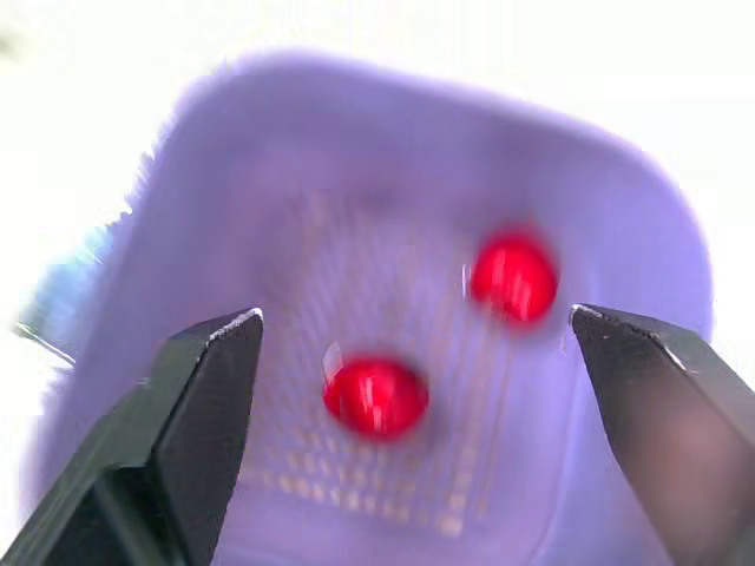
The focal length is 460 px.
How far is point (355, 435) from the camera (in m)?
0.15
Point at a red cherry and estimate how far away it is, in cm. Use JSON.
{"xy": [514, 280], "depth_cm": 14.9}
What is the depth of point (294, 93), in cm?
12.9
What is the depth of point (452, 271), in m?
0.17
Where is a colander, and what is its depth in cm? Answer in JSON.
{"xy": [326, 193], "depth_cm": 16.7}
